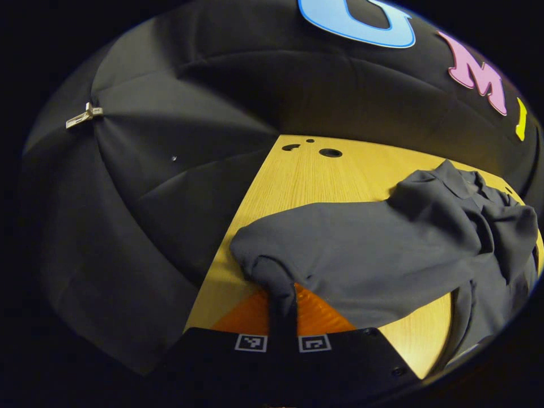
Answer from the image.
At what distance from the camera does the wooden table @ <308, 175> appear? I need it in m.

0.310 m

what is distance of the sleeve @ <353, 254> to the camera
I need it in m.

0.164 m

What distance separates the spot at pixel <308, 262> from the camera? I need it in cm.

15.6 cm

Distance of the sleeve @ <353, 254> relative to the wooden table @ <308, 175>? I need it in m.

0.187 m

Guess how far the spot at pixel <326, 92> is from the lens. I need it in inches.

14.0 in

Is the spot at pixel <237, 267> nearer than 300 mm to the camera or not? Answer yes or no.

yes

